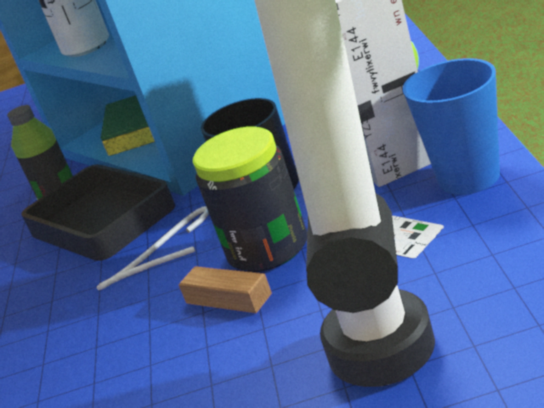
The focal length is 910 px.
Operator: Tell me the distance from the viewpoint to the sponge @ x=125, y=127. Round it.
Robot: About 120 centimetres.
Operator: Estimate depth: the jar @ x=250, y=199. Round it.
Robot: About 85 centimetres.
Operator: Using depth, how far is the sponge @ x=125, y=127 from the jar @ x=250, y=199? Round it.
Robot: About 40 centimetres.
Operator: At what distance from the camera does the block @ x=225, y=289 appear? Round it.
Robot: About 85 centimetres.
Operator: Tell me how far it is between the block @ x=225, y=289 and the spot at x=137, y=215. Round it.
Robot: About 22 centimetres.
Operator: So how far away from us is the spot at x=260, y=153 in this picture? Round it.
Robot: About 84 centimetres.
Operator: From this vantage point, how far off is the spot at x=447, y=98? Round it.
Robot: About 93 centimetres.
